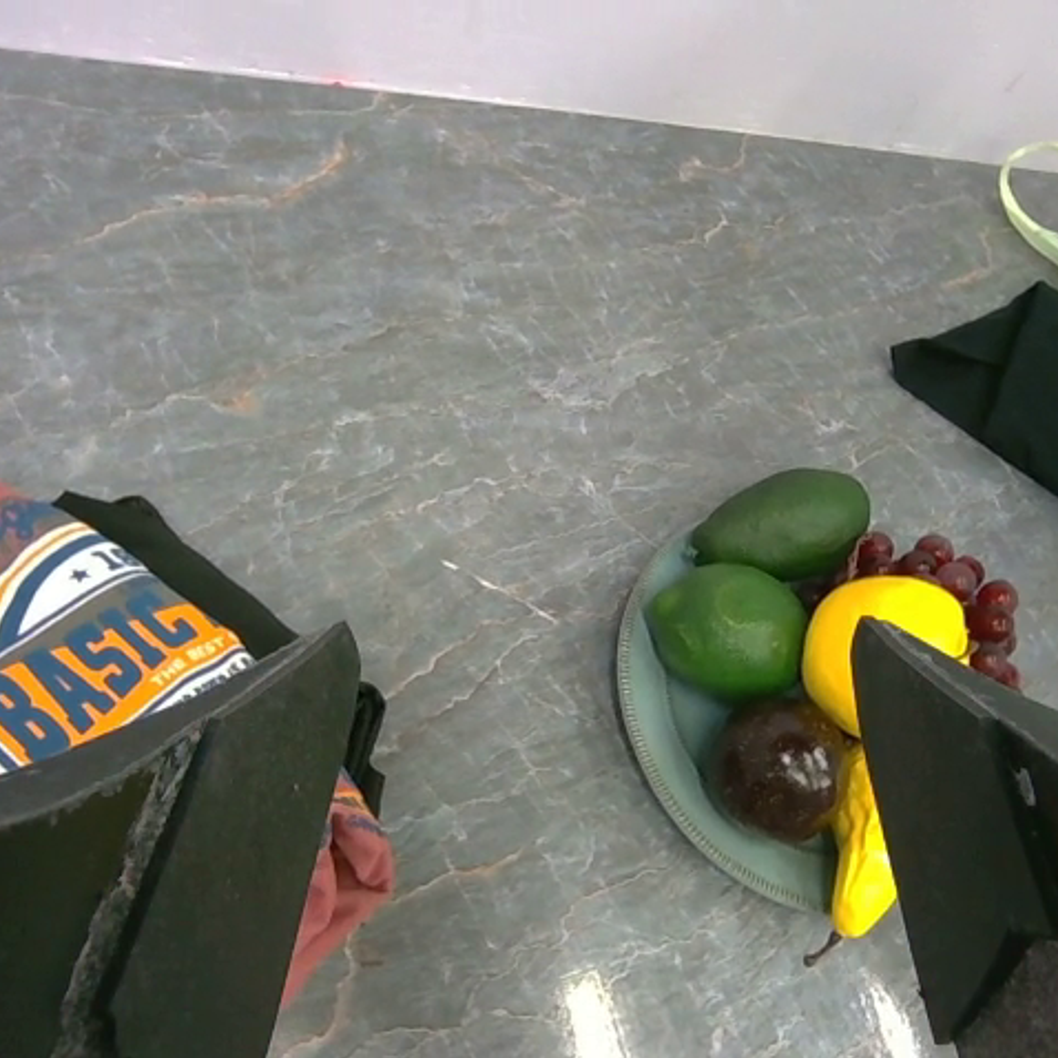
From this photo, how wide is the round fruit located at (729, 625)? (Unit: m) 0.072 meters
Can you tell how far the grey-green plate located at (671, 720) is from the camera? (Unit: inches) 16.8 inches
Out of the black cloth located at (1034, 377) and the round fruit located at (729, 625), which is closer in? the round fruit
